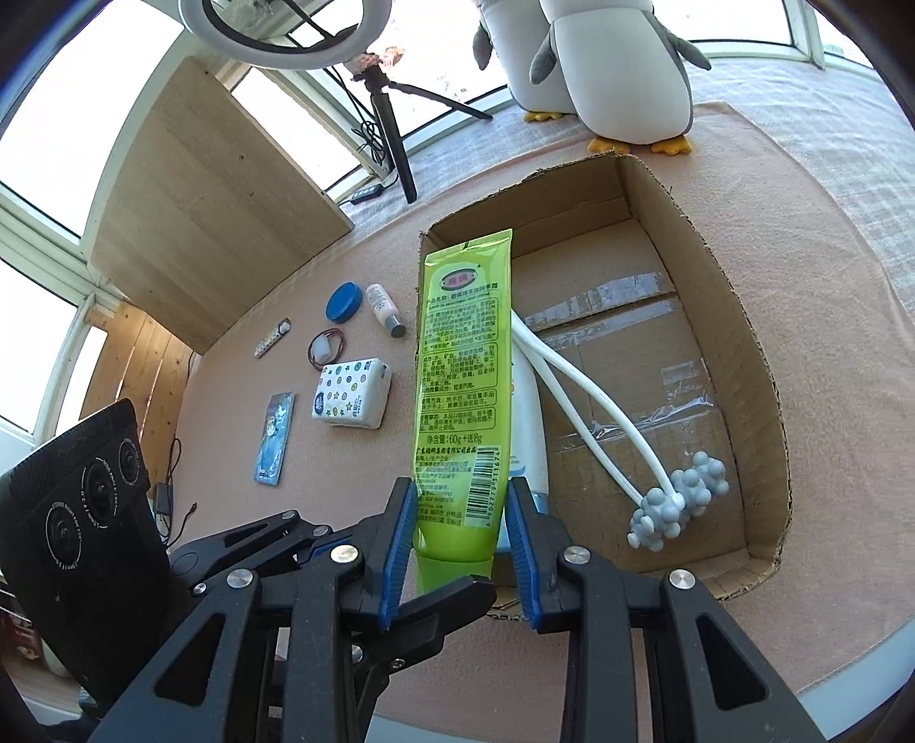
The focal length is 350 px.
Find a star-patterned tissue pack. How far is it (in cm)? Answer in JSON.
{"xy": [352, 394], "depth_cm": 28.2}
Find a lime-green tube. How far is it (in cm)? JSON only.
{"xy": [461, 366], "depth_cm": 12.6}
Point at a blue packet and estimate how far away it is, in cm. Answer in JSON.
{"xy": [275, 438], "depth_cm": 36.7}
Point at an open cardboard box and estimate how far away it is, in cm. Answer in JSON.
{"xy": [738, 320], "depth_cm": 12.1}
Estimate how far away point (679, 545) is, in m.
0.15
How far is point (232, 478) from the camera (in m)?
0.41
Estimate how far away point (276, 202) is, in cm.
41.3
